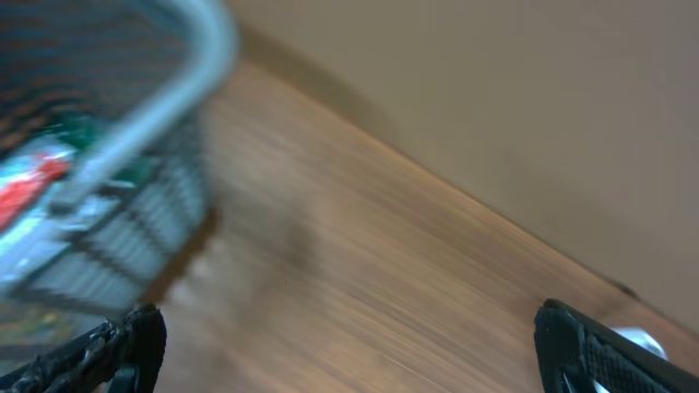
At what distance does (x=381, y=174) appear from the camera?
562 millimetres

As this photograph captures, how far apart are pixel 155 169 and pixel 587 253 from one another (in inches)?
22.94

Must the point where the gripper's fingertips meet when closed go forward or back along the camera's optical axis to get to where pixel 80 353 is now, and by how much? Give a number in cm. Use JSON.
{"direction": "back", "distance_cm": 2.9}

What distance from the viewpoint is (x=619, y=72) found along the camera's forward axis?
12.79 inches

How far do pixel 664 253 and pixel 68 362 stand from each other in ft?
1.988

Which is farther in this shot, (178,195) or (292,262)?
(292,262)

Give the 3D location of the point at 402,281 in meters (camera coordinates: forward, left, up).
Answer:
(0.491, -0.072, -0.116)

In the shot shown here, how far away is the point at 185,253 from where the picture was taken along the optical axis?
0.448 metres

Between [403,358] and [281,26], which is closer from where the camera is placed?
[403,358]

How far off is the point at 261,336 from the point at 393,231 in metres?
0.228

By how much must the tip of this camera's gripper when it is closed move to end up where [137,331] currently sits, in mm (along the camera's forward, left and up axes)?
(-15, 48, 3)

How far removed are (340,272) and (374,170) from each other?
0.173 m

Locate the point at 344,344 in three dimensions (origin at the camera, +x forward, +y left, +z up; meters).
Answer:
(0.440, 0.007, -0.183)

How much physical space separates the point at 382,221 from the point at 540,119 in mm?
243

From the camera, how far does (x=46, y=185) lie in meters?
0.377

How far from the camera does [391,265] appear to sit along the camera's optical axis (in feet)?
1.633

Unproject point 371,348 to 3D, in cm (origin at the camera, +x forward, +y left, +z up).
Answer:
(44.3, -2.7, -19.0)

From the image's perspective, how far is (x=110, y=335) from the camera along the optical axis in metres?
0.073

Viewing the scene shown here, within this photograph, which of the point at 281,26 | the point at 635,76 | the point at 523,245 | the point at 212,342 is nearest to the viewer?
the point at 635,76

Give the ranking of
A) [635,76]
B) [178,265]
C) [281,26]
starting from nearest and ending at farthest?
1. [635,76]
2. [178,265]
3. [281,26]

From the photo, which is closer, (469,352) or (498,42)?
(498,42)

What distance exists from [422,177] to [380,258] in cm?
15.8

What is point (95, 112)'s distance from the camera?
1.449 ft

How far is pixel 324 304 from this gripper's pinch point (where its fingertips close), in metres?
0.377

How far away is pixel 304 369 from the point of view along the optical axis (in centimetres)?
41.8

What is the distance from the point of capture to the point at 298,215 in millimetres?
503

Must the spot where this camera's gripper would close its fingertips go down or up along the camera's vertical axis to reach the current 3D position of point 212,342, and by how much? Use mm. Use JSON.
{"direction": "down", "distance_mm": 135}
